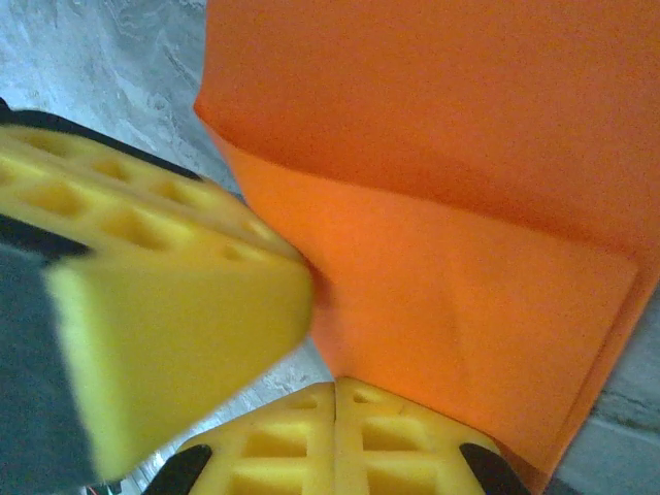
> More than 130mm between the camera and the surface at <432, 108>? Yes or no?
No
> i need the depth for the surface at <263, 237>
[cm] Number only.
7.6
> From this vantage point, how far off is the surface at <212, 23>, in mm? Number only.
97
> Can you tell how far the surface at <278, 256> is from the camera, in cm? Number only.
7.1
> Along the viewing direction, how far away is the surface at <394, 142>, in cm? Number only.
6.7
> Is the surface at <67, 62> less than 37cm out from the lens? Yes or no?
Yes
